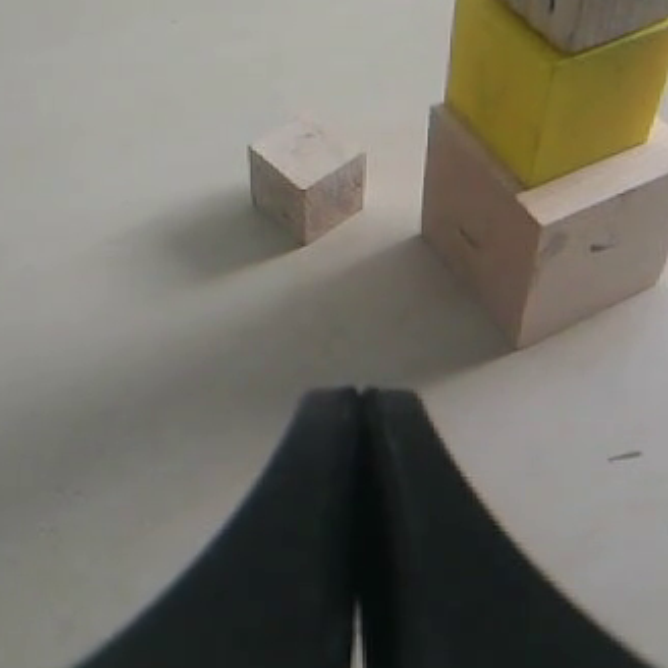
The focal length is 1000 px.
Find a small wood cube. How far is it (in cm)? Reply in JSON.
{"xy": [306, 176], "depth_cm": 45.0}
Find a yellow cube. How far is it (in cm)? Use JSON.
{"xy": [554, 110], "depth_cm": 36.0}
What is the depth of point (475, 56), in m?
0.386
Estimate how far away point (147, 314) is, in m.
0.444
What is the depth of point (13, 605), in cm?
35.4
